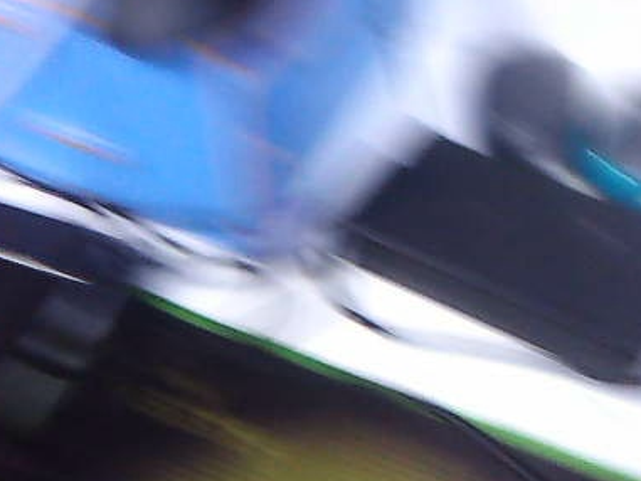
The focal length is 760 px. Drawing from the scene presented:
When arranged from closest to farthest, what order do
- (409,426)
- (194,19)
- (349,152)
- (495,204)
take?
1. (194,19)
2. (409,426)
3. (495,204)
4. (349,152)

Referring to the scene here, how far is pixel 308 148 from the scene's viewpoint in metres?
0.354

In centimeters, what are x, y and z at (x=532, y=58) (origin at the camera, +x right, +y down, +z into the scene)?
(11.8, -10.2, 42.4)

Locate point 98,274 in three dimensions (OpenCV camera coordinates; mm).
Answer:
(-96, 15, 345)

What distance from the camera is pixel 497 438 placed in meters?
0.305

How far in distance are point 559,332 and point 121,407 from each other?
0.185 meters

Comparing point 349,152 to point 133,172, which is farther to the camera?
point 349,152

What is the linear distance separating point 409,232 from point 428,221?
0.011m

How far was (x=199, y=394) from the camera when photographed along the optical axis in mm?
326

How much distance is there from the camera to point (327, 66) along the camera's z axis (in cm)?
34.3

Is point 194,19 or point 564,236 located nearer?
point 194,19

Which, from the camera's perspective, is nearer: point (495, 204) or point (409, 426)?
point (409, 426)

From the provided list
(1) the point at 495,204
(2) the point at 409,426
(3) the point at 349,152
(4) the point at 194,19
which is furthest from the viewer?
(3) the point at 349,152

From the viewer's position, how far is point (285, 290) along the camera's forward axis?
0.355m

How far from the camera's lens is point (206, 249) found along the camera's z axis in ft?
1.197

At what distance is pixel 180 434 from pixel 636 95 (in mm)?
288

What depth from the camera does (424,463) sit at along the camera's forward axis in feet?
0.987

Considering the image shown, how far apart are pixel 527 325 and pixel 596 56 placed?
0.616ft

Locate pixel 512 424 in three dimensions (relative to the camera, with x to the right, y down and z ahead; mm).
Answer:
(79, 76, 308)

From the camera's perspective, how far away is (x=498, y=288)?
31.9 cm

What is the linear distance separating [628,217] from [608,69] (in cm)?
12.0

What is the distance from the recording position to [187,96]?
0.298 m

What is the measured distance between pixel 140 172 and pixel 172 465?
128 mm
